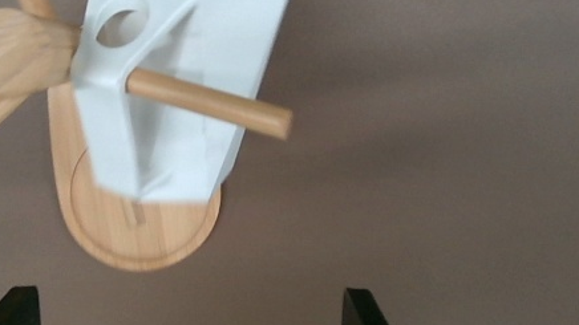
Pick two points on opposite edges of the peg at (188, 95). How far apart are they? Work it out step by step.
True size ≈ 5.5 cm
Edges: (128, 77), (291, 126)
Size in the image = √((291 − 128)² + (126 − 77)²) = 170 px
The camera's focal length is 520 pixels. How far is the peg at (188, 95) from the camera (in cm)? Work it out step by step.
Distance = focal length × true size / size in the image = 520 × 5.5 / 170 = 16.8 cm
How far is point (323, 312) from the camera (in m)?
0.475
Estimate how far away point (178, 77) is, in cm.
17.9
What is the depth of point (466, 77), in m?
0.457
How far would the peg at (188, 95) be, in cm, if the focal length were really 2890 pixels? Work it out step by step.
Distance = focal length × true size / size in the image = 2890 × 5.5 / 170 = 93.5 cm
